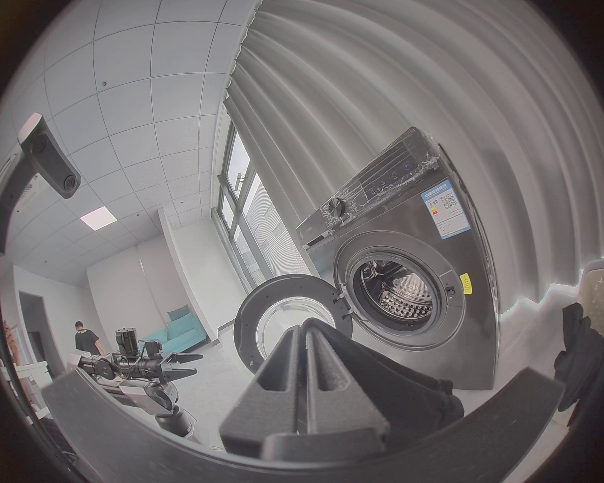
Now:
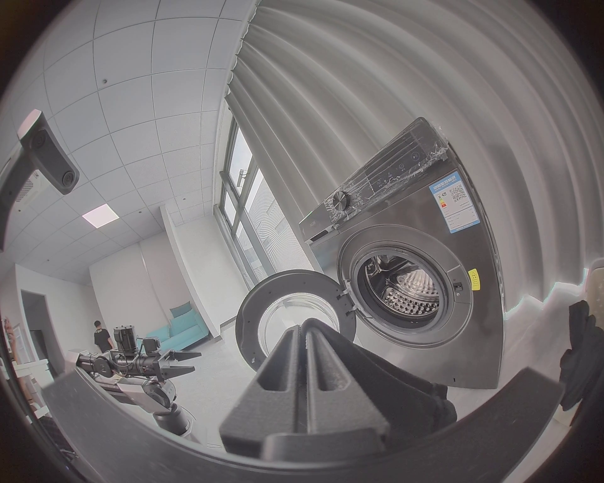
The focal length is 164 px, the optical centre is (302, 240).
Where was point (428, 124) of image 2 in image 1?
[420, 133]
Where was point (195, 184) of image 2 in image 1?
[193, 187]
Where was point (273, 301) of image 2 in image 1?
[270, 305]
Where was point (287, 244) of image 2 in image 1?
[285, 248]
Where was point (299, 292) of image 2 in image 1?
[296, 296]
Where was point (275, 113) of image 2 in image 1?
[273, 118]
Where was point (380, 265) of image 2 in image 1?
[376, 269]
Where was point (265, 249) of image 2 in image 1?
[263, 253]
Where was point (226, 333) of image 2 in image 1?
[224, 336]
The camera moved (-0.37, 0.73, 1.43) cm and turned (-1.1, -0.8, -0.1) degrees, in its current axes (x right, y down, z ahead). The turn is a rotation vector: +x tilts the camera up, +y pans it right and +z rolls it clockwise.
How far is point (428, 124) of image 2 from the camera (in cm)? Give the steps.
In image 1: (420, 133)
Lens distortion: too large to triangulate
Depth: about 22.6 cm
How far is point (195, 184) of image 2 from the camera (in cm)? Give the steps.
In image 1: (193, 187)
Lens distortion: too large to triangulate
Depth: about 280.3 cm
